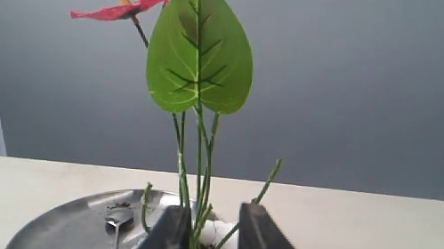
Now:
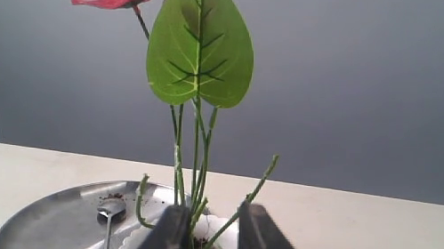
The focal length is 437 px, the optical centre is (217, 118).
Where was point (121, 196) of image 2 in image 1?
[128, 205]
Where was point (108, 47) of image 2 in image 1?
[110, 57]
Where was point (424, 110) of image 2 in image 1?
[428, 107]
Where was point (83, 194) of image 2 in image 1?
[90, 204]
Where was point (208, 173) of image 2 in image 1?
[212, 179]
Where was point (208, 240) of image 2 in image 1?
[215, 246]
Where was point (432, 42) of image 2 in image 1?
[433, 38]
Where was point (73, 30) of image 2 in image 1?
[75, 41]
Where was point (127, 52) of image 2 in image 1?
[129, 61]
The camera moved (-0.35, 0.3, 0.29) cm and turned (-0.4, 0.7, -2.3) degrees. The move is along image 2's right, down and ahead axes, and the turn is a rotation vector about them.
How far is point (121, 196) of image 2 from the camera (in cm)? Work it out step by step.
Match in image 1: (128, 205)
Lens distortion: small
With the camera's turn undone = (128, 205) rotated by (0.4, -0.7, 2.3) degrees = (119, 198)
Parallax in x = 119 − 121 = -2 px, too small to triangulate
Depth ≈ 62.2 cm
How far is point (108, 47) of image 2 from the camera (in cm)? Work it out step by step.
Match in image 1: (110, 57)
Lens distortion: small
With the camera's turn undone = (110, 57) rotated by (0.4, -0.7, 2.3) degrees = (107, 49)
Parallax in y = 49 − 47 = 2 px, too small to triangulate
Depth ≈ 101.8 cm
